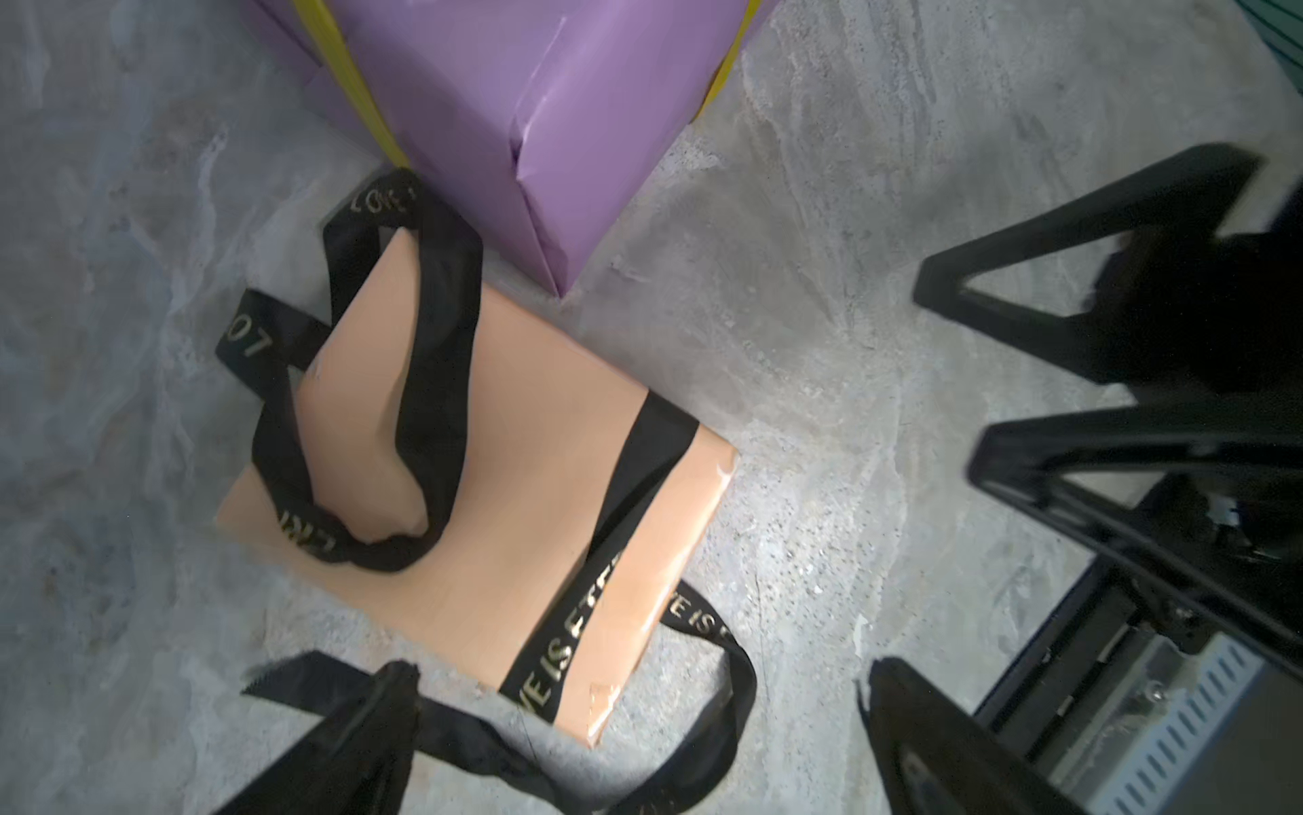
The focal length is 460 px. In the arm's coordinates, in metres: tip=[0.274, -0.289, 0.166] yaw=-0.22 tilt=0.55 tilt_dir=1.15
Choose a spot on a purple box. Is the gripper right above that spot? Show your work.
Purple box: pixel (530, 106)
Going straight down, the gripper lands at: (616, 567)
Error right in the picture ≈ -0.028 m
Error up in the picture ≈ 0.130 m
Picture right, in the arm's axes = (cos(yaw), sin(yaw)) = (cos(-0.22), sin(-0.22)) = (0.976, -0.218)
Picture up, in the arm's axes = (-sin(yaw), cos(yaw)) = (0.218, 0.976)
Move = error right × picture right + error up × picture up = -0.028 × (0.976, -0.218) + 0.130 × (0.218, 0.976) = (0.001, 0.133) m
New position = tip + move = (0.274, -0.289) + (0.001, 0.133) = (0.275, -0.156) m
Distance to move = √(0.001² + 0.133²) = 0.133 m
Lined up (within 0.02 m)? 0.133 ≥ 0.02, so no
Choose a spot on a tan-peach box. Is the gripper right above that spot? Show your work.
Tan-peach box: pixel (495, 509)
Going straight down, the gripper lands at: (616, 567)
Error right in the picture ≈ -0.049 m
Error up in the picture ≈ 0.022 m
Picture right, in the arm's axes = (cos(yaw), sin(yaw)) = (cos(-0.22), sin(-0.22)) = (0.976, -0.218)
Picture up, in the arm's axes = (-sin(yaw), cos(yaw)) = (0.218, 0.976)
Move = error right × picture right + error up × picture up = -0.049 × (0.976, -0.218) + 0.022 × (0.218, 0.976) = (-0.043, 0.032) m
New position = tip + move = (0.274, -0.289) + (-0.043, 0.032) = (0.231, -0.257) m
Distance to move = √((-0.043)² + 0.032²) = 0.054 m
Lined up (within 0.02 m)? 0.054 ≥ 0.02, so no
